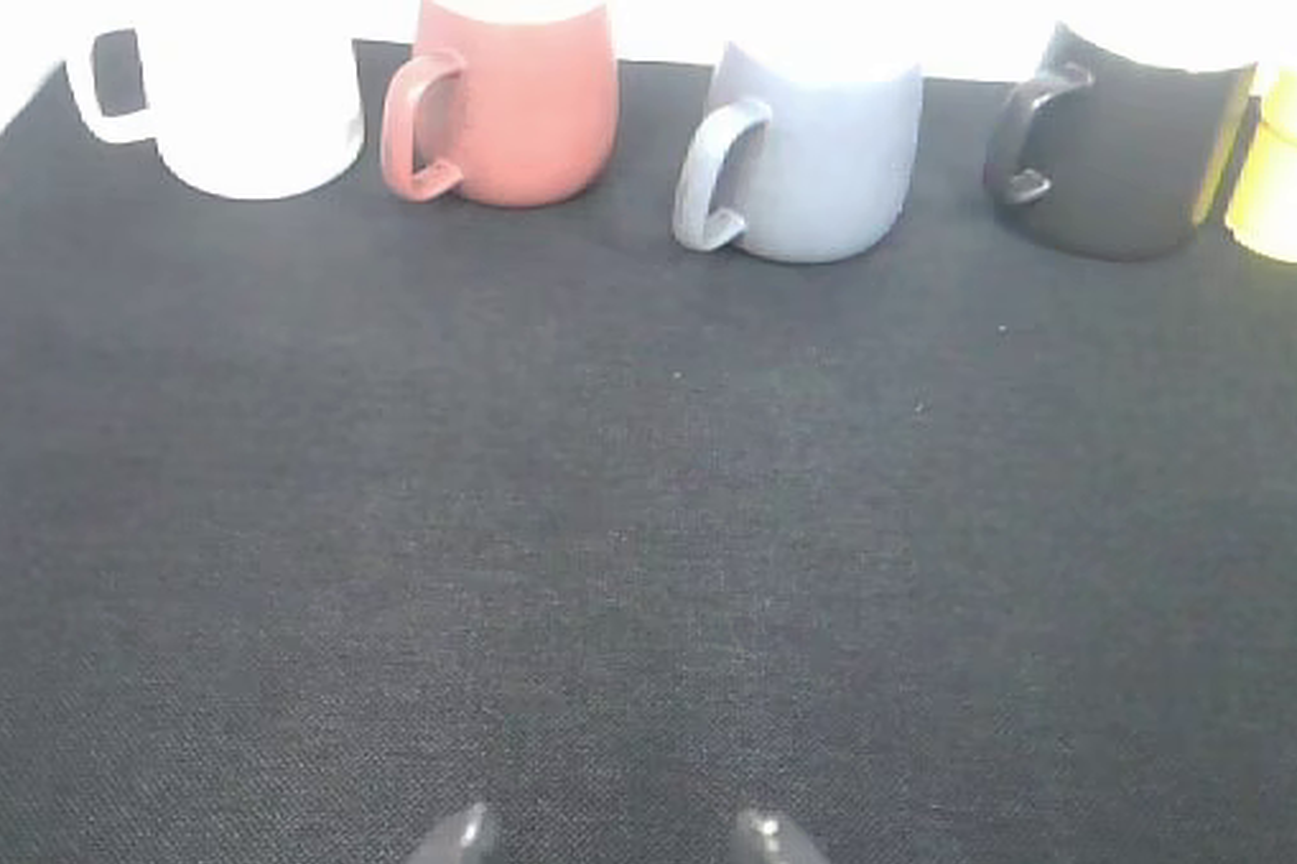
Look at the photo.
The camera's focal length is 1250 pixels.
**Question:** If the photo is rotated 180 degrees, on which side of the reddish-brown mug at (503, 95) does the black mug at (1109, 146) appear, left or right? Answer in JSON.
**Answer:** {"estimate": "left"}

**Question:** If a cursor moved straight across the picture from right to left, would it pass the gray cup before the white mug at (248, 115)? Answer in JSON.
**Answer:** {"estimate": "yes"}

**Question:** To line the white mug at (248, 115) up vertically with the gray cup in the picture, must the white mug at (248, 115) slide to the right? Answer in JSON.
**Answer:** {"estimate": "yes"}

